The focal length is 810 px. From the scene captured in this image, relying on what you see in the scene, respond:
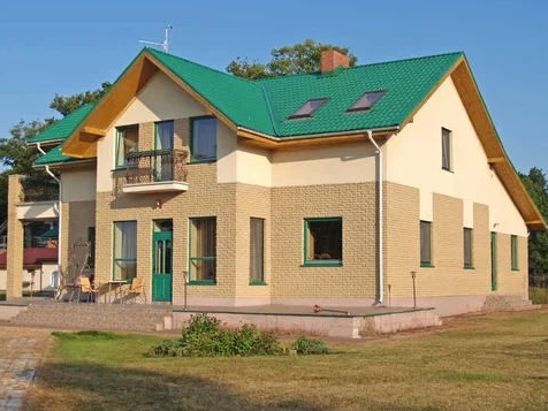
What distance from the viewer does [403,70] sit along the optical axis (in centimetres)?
2587

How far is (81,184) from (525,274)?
19.9 meters

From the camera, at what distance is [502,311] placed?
98.4 feet

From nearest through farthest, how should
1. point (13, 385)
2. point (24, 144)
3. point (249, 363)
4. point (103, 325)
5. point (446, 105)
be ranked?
1. point (13, 385)
2. point (249, 363)
3. point (103, 325)
4. point (446, 105)
5. point (24, 144)

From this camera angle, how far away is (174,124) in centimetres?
2498

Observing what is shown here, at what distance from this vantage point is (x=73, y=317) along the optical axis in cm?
2371

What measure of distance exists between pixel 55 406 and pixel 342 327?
1044 centimetres

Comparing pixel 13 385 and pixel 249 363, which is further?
pixel 249 363

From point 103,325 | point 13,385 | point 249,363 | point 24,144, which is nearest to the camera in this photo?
point 13,385

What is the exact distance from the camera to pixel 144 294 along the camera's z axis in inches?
984

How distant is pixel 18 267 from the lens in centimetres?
2953

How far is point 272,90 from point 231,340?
1417cm

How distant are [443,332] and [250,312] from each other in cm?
491

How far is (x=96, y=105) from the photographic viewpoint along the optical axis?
25681mm

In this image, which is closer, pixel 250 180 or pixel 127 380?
pixel 127 380

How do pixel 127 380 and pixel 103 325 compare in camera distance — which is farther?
pixel 103 325

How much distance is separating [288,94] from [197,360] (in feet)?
48.3

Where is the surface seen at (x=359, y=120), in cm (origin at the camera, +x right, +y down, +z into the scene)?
(245, -243, 2323)

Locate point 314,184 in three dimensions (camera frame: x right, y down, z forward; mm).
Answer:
(1208, -612, 23996)

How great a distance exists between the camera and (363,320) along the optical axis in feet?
62.1

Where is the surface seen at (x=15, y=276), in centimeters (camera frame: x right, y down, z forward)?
(-937, 259, 2941)

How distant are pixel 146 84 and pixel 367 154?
7.52 m

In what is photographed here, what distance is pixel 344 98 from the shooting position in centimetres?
2523
